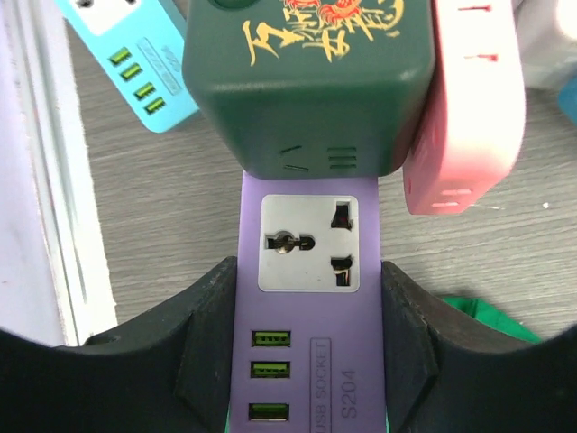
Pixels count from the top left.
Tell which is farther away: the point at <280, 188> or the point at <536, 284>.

point at <536, 284>

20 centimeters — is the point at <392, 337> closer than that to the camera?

yes

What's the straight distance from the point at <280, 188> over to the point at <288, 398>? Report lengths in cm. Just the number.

6.8

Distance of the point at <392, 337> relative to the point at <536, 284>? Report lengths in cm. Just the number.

16.3

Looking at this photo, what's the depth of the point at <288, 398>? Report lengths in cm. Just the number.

12.1

